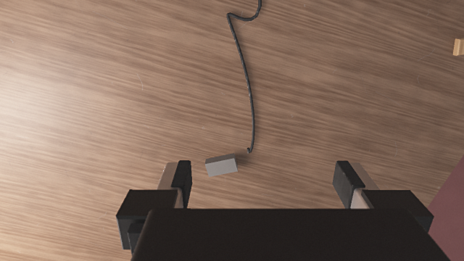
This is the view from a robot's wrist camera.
Which is nearer the gripper: the block located at (459,46), or the block located at (221,164)? The hand is nearer to either the block located at (459,46) or the block located at (221,164), and that one is the block located at (221,164).
Which is nearer the gripper: point (378,88), or point (216,101)? The hand is nearer to either point (378,88) or point (216,101), and that one is point (216,101).
How far off are the gripper fingertips from point (328,172)? The gap between the jaw tips and point (328,172) is about 28.1 cm.
